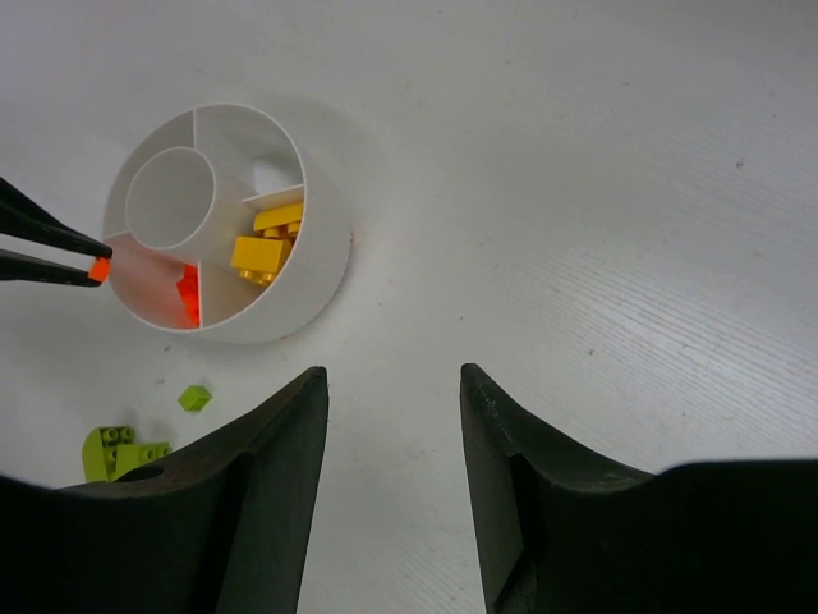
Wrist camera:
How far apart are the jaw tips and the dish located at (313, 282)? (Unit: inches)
About 6.8 inches
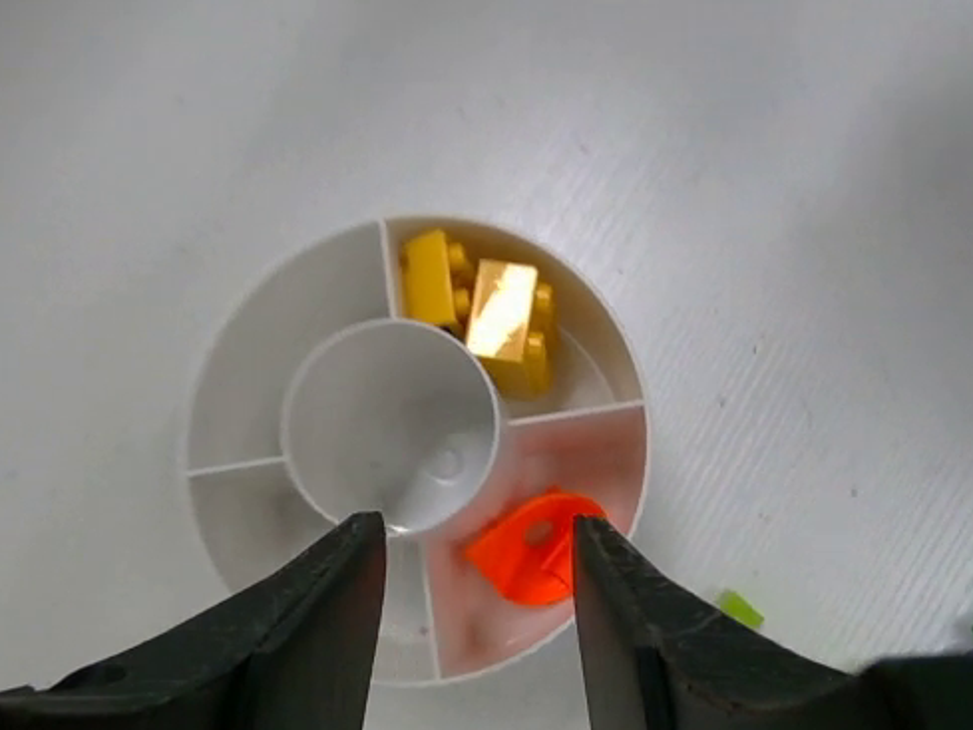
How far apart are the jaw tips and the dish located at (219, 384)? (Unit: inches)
About 5.5 inches
